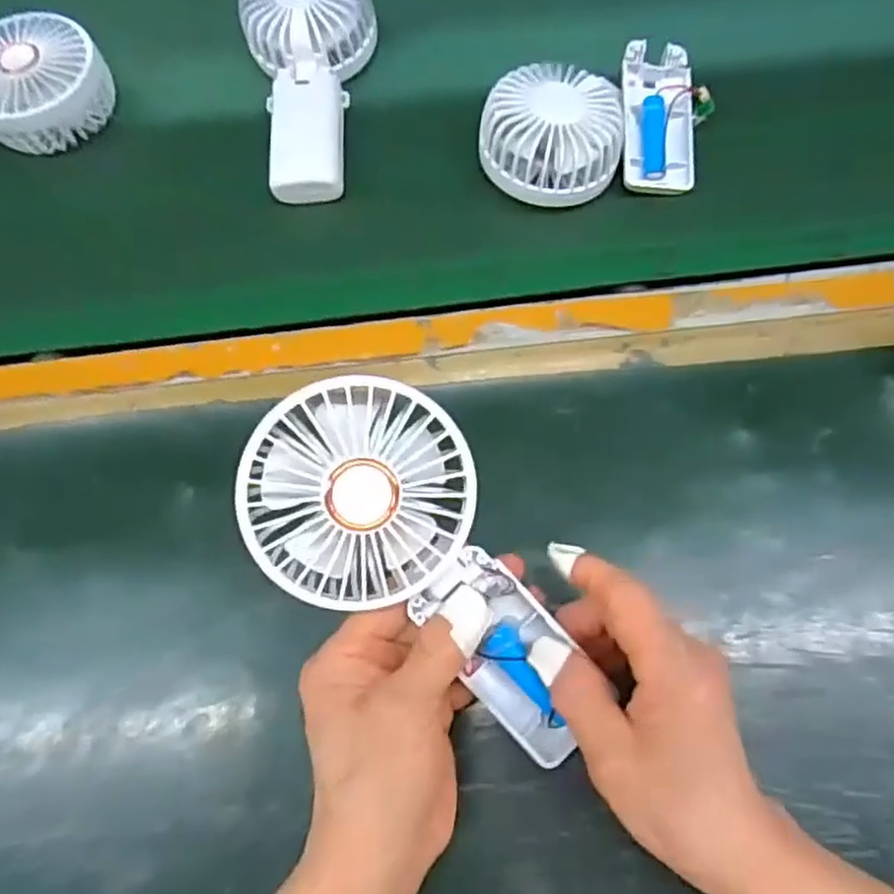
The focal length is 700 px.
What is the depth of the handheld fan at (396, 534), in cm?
28.5
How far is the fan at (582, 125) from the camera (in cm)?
43.4
